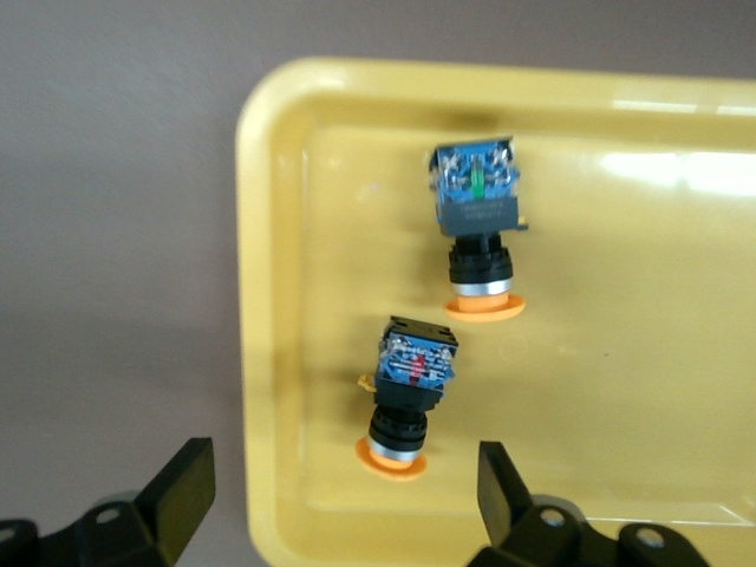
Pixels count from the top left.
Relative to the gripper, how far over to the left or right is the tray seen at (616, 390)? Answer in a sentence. That's 143 millimeters to the right.
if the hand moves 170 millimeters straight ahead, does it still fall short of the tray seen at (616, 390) no
